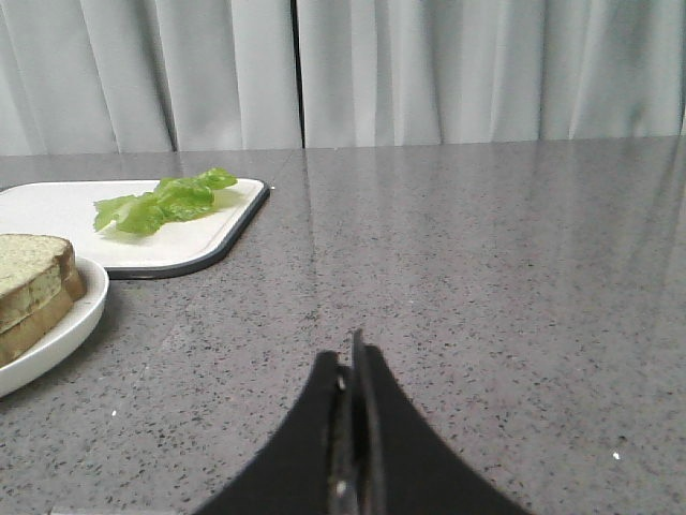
Q1. If the green lettuce were picked up and set down at the bread, which way would it have moved across the image: left or right?
A1. Left.

Q2. If the gripper wants to line up with the plate located at (72,329), which way should it move laterally?
A2. Left.

Q3. Does the green lettuce have to move farther from or closer to the camera to get to the bread?
A3. Closer.

